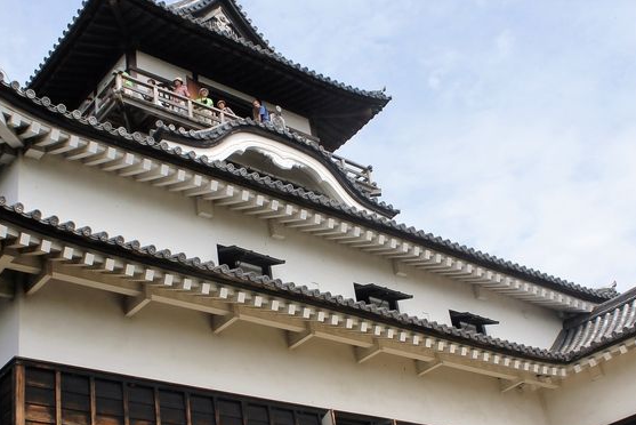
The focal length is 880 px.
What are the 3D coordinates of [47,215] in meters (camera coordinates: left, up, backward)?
(3.61, -0.04, -11.72)

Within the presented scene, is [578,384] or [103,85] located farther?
[103,85]

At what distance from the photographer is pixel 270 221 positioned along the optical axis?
14.2 metres

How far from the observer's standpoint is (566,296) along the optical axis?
58.0 feet

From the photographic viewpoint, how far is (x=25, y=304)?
9.95 metres

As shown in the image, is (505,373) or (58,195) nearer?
(58,195)

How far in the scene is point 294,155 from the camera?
54.1 ft

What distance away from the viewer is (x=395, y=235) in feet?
49.6

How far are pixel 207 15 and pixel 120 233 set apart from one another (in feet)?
32.1

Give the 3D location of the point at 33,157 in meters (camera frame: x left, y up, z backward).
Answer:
(3.86, 0.75, -11.97)

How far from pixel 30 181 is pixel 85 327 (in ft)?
8.63

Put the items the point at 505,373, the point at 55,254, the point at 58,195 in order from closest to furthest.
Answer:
the point at 55,254 → the point at 58,195 → the point at 505,373

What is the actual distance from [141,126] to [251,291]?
6.86 m

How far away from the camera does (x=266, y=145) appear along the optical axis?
634 inches

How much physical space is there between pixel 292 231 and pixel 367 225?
1264 mm

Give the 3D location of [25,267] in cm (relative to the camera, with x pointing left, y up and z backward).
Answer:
(322, -61, -962)

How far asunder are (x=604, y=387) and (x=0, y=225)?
35.5 feet

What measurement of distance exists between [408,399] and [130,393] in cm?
475

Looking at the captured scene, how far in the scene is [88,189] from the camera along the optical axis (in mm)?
12467

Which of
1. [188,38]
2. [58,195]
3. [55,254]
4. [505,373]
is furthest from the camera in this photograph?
[188,38]

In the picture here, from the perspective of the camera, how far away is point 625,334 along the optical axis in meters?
14.5

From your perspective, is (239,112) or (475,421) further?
(239,112)

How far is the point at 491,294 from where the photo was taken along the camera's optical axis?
17.0 m
